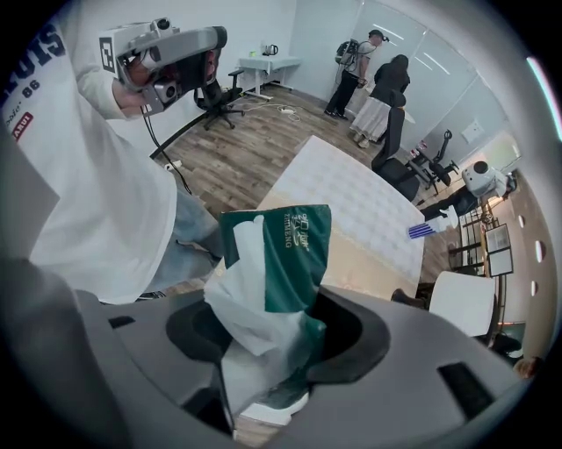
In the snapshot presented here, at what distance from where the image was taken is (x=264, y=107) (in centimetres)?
193.0

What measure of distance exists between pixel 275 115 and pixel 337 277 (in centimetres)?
245.6

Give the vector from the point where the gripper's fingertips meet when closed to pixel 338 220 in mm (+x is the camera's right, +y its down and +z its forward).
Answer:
(230, -57, 366)

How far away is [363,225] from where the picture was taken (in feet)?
1.573

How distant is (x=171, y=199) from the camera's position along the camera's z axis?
11.61 inches

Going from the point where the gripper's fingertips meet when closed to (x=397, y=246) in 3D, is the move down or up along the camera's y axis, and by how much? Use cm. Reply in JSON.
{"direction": "down", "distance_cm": 5.9}

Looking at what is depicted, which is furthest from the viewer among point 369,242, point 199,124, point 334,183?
point 199,124

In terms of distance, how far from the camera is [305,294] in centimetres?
6.9

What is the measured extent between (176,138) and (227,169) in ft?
3.853

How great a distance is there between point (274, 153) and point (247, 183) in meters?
0.567

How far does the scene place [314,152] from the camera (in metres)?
0.569

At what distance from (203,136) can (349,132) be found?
246.0 cm

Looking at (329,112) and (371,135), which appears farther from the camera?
(329,112)

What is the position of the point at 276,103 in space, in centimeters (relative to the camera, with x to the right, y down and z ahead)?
(-5.0, -221.8, 201.5)

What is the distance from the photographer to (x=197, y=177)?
1.349 metres

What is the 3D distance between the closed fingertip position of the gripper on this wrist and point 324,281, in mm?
360

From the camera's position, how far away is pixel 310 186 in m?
0.503

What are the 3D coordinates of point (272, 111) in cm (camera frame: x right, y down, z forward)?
(-10.6, -188.6, 189.5)

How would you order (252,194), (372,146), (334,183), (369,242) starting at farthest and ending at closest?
(372,146), (252,194), (334,183), (369,242)

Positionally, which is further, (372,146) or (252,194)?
(372,146)

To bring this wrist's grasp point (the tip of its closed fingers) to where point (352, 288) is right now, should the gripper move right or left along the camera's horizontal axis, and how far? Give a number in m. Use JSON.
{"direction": "right", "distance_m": 0.263}

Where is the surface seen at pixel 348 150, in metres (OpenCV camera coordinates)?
(1.084, -1.118, 1.797)

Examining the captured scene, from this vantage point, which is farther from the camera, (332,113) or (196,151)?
(332,113)

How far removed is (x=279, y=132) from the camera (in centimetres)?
170.8

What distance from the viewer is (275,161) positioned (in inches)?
59.50

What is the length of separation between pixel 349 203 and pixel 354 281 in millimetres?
302

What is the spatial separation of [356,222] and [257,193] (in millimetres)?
1062
